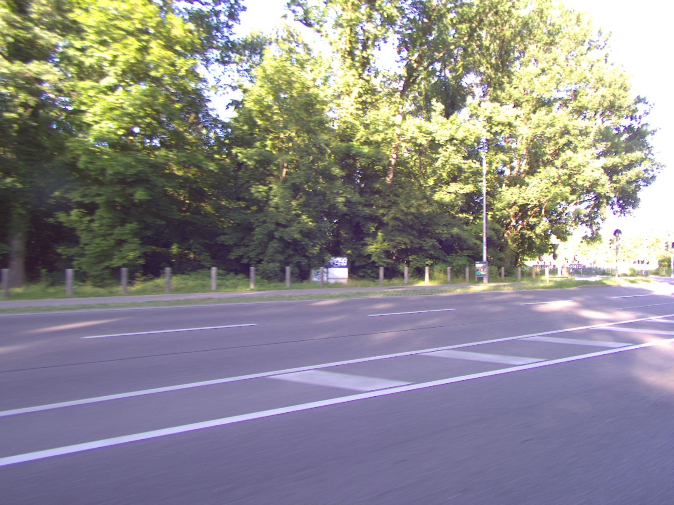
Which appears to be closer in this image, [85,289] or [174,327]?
[174,327]

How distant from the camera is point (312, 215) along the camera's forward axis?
19.8 m

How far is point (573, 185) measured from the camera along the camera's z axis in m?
24.9

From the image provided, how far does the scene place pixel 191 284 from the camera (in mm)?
15709

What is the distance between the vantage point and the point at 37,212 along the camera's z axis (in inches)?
810

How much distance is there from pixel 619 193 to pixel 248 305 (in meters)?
28.3

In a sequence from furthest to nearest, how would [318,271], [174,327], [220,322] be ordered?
[318,271]
[220,322]
[174,327]

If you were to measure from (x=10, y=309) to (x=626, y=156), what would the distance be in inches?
1126

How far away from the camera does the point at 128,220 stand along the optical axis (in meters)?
16.6

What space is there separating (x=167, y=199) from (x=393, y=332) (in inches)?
580

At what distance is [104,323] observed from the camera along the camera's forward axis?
7.42 metres

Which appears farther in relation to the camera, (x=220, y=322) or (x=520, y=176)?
(x=520, y=176)

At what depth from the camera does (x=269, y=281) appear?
61.0ft

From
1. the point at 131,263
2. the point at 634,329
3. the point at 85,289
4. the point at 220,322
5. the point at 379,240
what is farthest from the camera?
the point at 379,240

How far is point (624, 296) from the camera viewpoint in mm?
15284

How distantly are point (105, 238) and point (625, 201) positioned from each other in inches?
1255

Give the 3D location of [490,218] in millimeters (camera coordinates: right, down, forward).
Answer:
(10069, -2136, 27510)

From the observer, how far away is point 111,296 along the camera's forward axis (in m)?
12.1

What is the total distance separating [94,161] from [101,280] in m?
4.88

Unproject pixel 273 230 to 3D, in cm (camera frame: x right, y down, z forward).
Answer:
(-284, -95, 1832)

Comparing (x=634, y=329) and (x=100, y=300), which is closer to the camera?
(x=634, y=329)

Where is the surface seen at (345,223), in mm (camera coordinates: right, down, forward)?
(448, -1581, 23504)

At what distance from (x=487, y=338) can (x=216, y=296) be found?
7.83 meters
